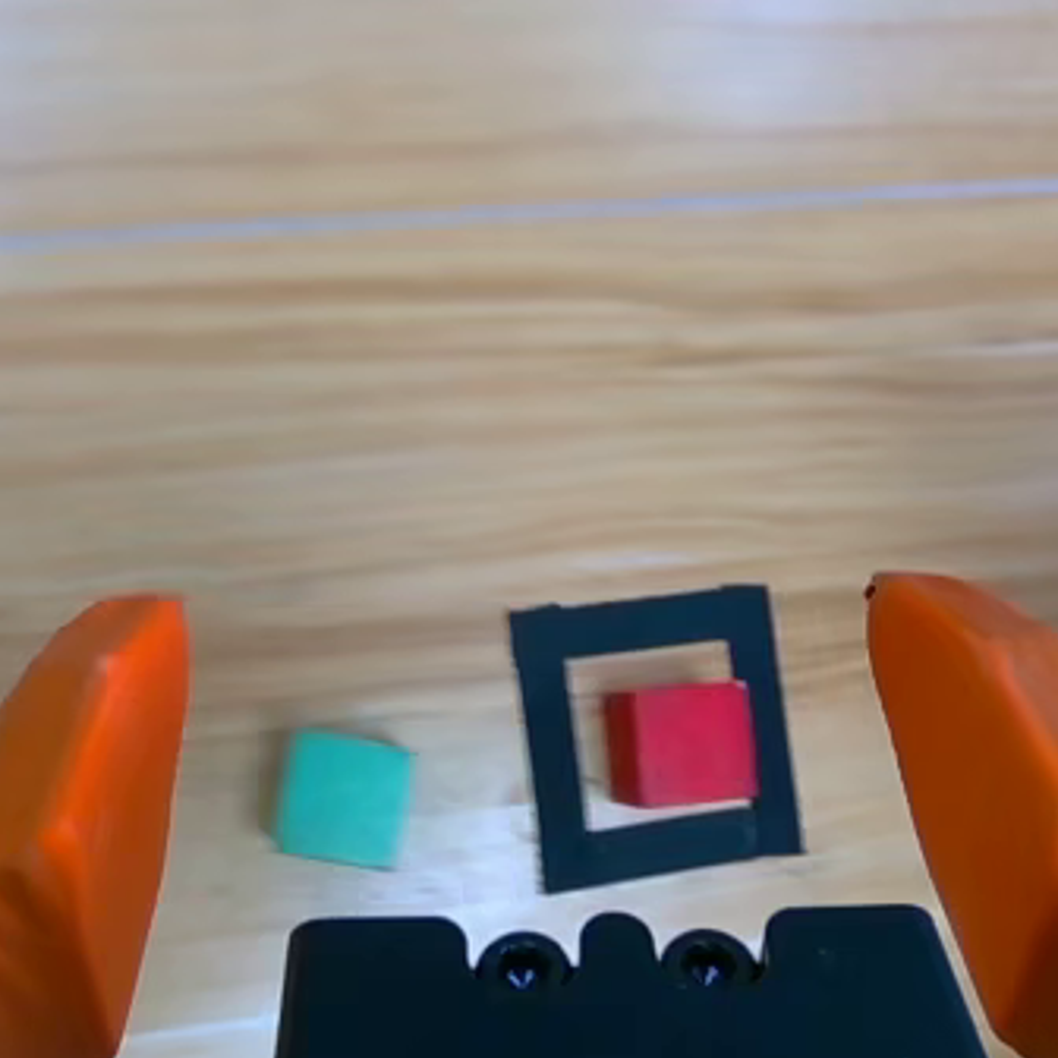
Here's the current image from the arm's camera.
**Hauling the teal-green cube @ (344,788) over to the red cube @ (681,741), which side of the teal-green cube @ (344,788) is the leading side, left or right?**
right

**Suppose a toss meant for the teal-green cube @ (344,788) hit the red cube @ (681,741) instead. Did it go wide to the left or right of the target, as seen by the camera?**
right

